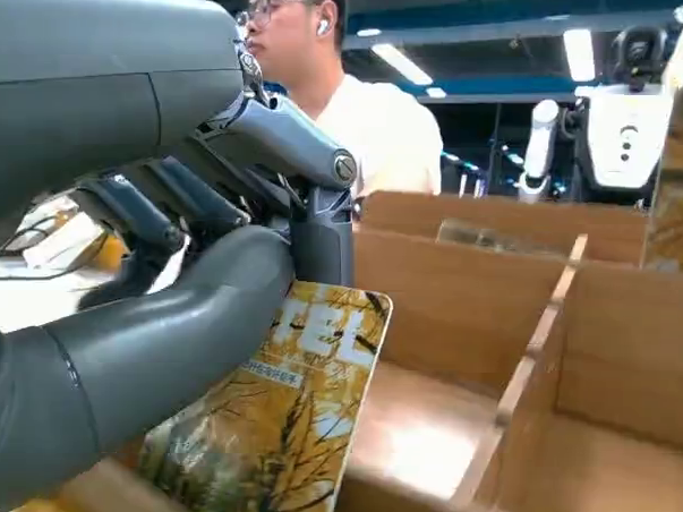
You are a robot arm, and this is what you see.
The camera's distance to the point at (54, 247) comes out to 0.60 m.
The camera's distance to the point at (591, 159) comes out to 1.87 m.
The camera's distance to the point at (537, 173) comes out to 1.99 m.
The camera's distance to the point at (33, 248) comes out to 0.61 m.
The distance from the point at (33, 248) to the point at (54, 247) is 0.03 m.
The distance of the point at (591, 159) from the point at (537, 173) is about 0.19 m.
